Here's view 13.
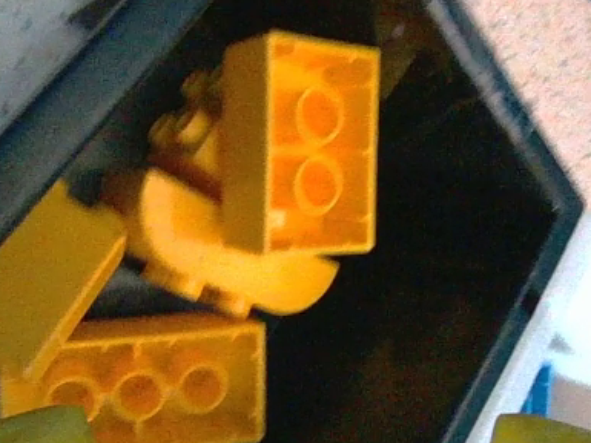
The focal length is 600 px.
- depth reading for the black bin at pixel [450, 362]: 0.152 m
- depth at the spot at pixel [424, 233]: 0.183 m
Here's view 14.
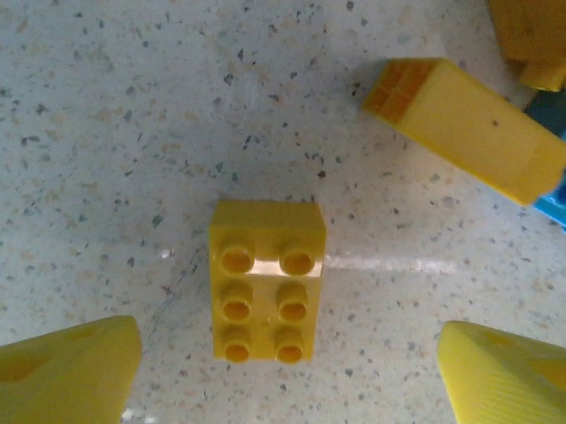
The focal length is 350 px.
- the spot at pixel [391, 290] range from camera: 0.124 m
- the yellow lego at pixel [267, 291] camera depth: 0.099 m
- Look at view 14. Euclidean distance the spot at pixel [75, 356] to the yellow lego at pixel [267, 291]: 0.049 m
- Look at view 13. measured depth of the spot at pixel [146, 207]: 0.137 m
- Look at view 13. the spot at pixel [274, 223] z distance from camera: 0.135 m
